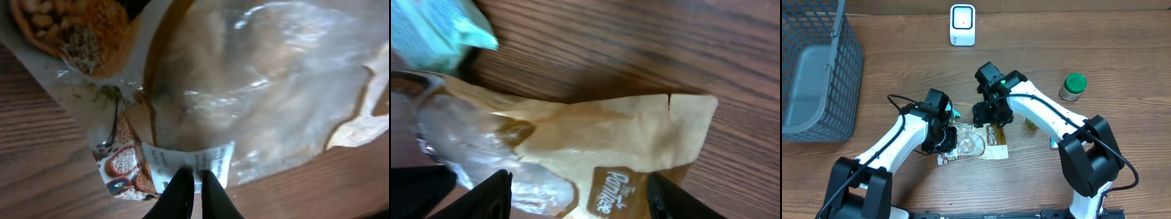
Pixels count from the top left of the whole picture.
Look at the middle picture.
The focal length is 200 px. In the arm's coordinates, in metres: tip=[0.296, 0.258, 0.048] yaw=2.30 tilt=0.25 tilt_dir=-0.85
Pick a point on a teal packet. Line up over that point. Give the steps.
Teal packet: pixel (440, 30)
Going straight down, the gripper lands at: (596, 142)
Error right in the image ≈ -0.105 m
Error up in the image ≈ 0.064 m
Image right, in the arm's axes = (cos(yaw), sin(yaw)) = (cos(2.30), sin(2.30)) = (-0.666, 0.746)
Image up, in the arm's axes = (-sin(yaw), cos(yaw)) = (-0.746, -0.666)
Move = error right × image right + error up × image up = -0.105 × (-0.666, 0.746) + 0.064 × (-0.746, -0.666) = (0.022, -0.121) m
Target = tip + move = (0.296, 0.258) + (0.022, -0.121) = (0.318, 0.137) m
Distance to move = √(0.022² + (-0.121)²) = 0.123 m
Already lined up (within 0.02 m)? 0.123 ≥ 0.02, so no
